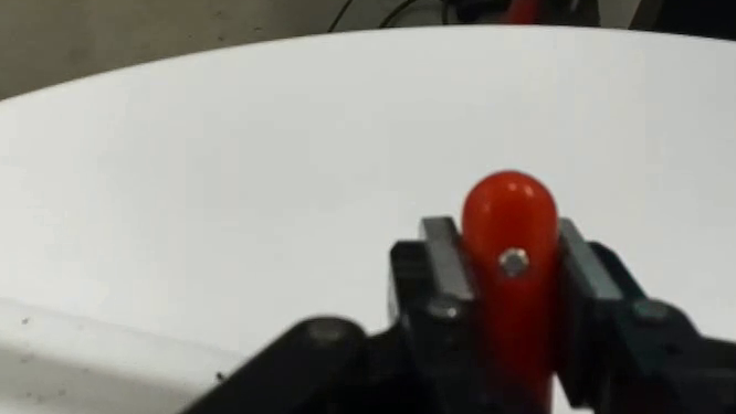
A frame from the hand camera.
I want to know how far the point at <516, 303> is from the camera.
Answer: It's roughly 15.5 cm from the lens.
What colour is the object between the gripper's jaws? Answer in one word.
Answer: Red
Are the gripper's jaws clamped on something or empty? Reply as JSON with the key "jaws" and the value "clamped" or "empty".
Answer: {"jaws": "clamped"}
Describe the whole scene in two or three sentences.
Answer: A dark gripper holds a shiny red object with a rounded end and a small silvery spot on it. Behind it is a broad, smooth white surface with a curved edge. Beyond that edge are a grey-brown floor, some dark cables and other dark items.
